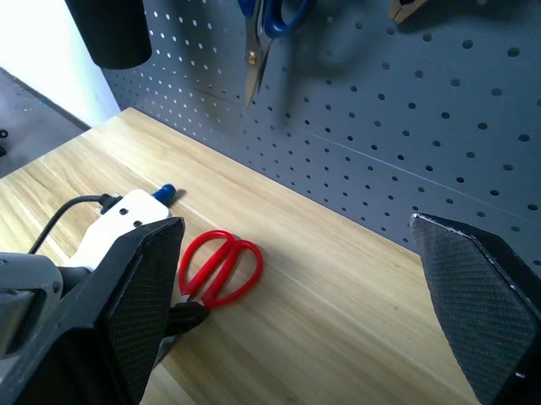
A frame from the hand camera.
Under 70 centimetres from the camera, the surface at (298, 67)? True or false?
True
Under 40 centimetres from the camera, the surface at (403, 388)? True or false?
True
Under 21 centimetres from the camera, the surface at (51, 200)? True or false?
False
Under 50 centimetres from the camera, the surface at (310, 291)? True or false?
True
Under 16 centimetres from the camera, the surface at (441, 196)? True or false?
False
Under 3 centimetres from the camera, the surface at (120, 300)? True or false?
False
